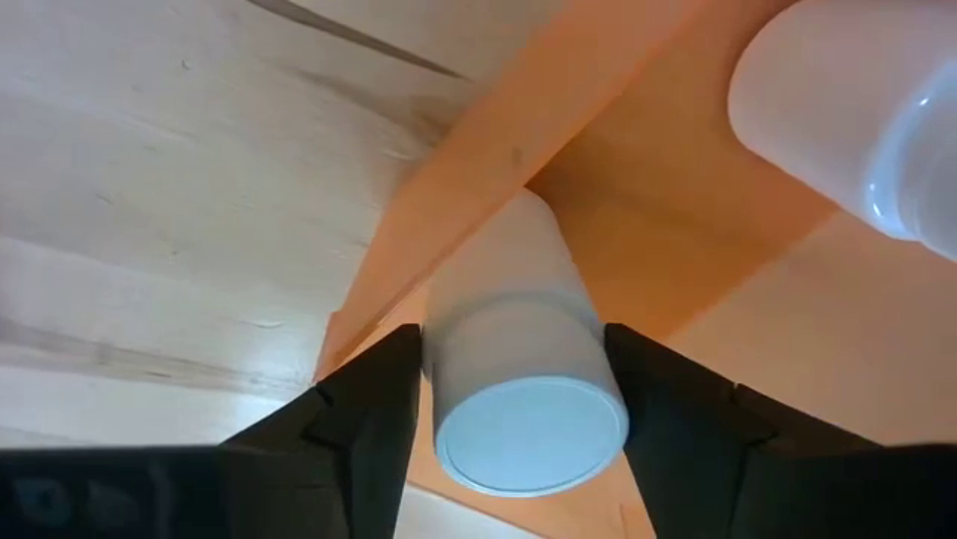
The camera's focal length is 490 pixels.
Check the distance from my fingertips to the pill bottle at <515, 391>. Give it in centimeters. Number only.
2.8
